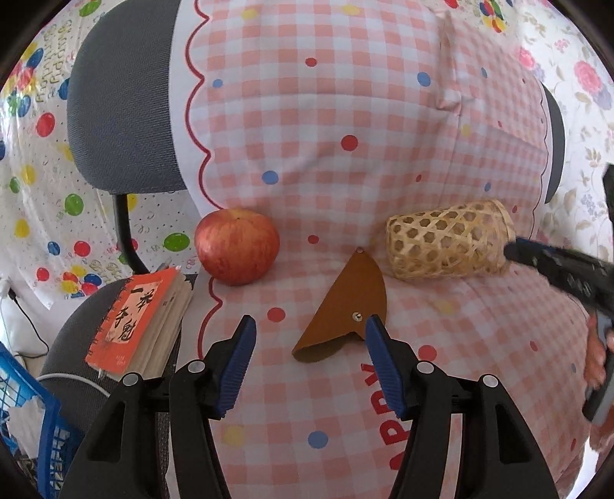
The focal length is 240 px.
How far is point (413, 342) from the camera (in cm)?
16.5
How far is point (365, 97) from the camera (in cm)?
16.1
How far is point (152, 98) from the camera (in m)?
0.138
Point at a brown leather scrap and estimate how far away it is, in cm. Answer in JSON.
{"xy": [345, 311], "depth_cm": 17.6}
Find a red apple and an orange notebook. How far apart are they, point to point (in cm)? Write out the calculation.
Red apple: at (237, 246), depth ~ 19.1 cm
Orange notebook: at (138, 319), depth ~ 14.2 cm
Difference across the image ~ 9.0 cm
Depth difference = 19.1 - 14.2 = 4.9 cm
Distance = sqrt(difference across the image**2 + depth difference**2) = sqrt(9.0**2 + 4.9**2) = 10.2 cm
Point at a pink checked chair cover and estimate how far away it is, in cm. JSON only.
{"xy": [345, 154], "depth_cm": 19.3}
